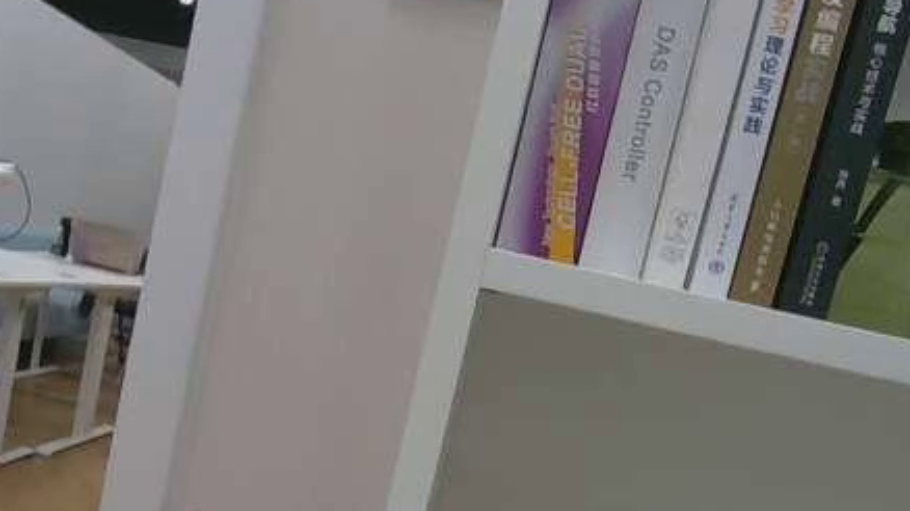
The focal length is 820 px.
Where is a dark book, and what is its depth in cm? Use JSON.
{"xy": [852, 140], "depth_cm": 37.5}
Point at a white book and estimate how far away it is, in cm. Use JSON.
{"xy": [672, 13], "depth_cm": 38.9}
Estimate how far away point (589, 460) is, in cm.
59.1
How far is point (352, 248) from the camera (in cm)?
62.1
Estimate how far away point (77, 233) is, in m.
4.218
